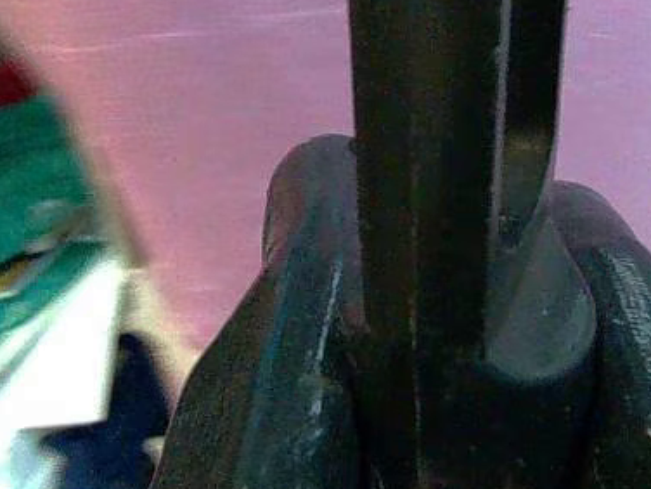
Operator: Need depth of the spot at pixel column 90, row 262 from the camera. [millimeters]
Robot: 578 mm
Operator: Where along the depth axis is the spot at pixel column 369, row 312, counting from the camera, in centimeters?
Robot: 5.8 cm
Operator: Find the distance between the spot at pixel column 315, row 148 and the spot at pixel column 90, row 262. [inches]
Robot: 20.5 in
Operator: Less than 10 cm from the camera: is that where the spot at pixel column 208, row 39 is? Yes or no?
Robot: no
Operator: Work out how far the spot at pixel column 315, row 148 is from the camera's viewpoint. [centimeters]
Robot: 9.0 cm
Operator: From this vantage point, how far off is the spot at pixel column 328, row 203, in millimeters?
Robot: 75 mm
